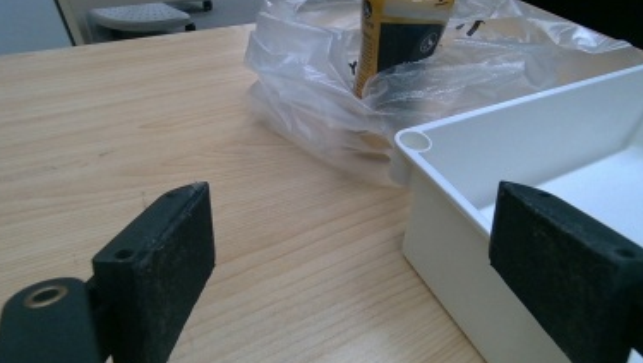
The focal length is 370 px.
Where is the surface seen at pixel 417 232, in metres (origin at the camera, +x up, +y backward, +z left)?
(-0.028, -0.209, -0.054)

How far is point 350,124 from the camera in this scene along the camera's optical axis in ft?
0.686

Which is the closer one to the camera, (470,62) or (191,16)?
(470,62)

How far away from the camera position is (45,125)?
0.304 metres

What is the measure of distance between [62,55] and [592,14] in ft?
4.335

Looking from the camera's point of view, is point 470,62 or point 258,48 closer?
point 470,62

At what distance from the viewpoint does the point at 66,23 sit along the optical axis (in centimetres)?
115.4

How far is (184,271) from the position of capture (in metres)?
0.080

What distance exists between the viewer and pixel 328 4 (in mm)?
353

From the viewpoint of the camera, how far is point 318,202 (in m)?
0.265

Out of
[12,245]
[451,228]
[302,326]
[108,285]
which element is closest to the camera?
[108,285]

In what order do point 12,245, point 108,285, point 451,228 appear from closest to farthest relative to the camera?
point 108,285, point 451,228, point 12,245

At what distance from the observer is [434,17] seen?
0.224 metres

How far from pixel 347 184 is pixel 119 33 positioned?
1893 mm

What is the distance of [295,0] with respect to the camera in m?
0.338

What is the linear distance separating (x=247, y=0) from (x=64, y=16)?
3.807 ft

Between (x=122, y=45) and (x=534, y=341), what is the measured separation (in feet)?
1.529

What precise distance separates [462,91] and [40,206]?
0.279 meters

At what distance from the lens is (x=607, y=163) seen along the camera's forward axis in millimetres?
320

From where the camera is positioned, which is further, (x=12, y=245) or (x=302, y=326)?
(x=12, y=245)

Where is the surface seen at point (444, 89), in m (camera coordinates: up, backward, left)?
(0.052, -0.211, -0.070)

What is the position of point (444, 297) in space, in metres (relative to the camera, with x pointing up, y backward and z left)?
(-0.064, -0.206, -0.068)

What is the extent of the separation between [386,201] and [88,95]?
29.0 cm
